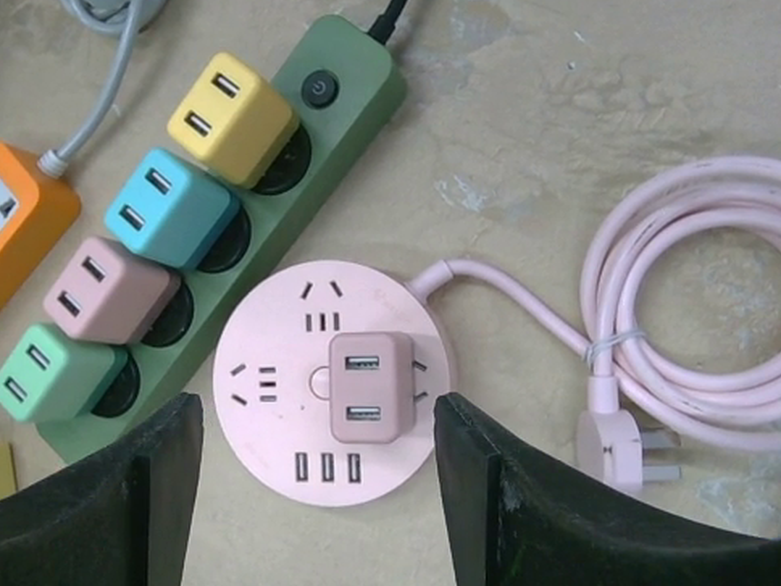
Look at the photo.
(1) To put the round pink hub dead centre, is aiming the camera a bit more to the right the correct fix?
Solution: no
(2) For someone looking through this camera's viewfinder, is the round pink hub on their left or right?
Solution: left
